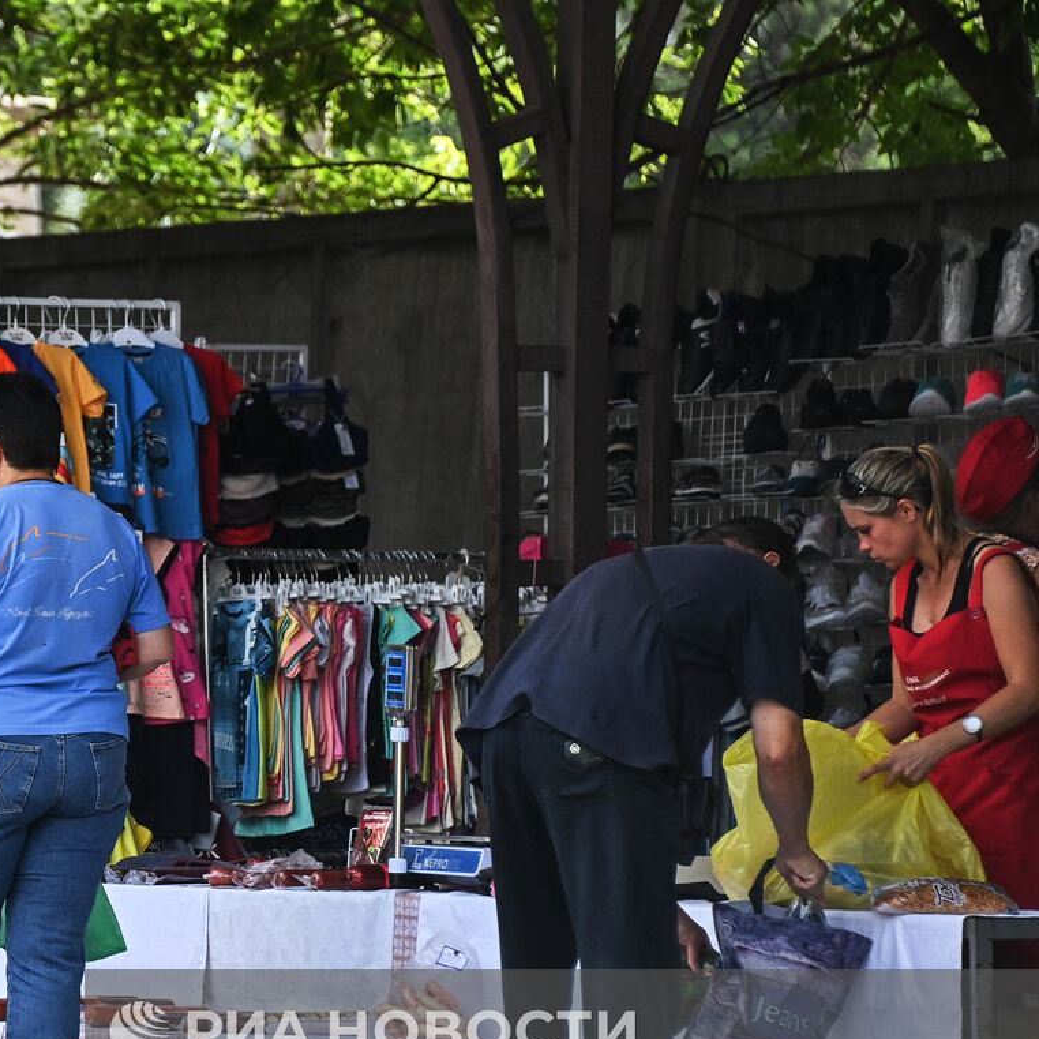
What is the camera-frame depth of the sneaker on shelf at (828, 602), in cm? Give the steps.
Opposite edges: (825, 566), (825, 630)
Physical size across the view ≈ 26.0 cm
Size in the image = 630 - 566 = 64 px
Focal length ≈ 5490 px
Depth = focal length · physical size / size in the image = 5490 · 26.0 / 64 = 2230.3 cm
